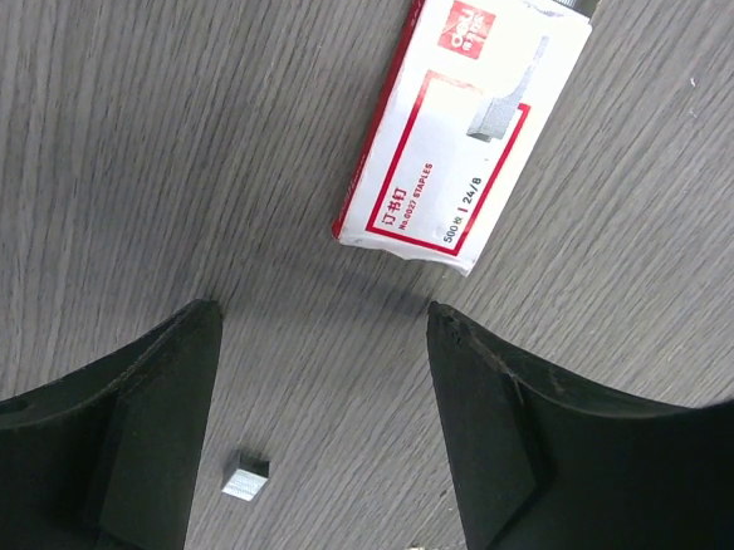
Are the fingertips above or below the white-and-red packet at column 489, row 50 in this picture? Below
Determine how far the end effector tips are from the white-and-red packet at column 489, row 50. Around 3.3 in
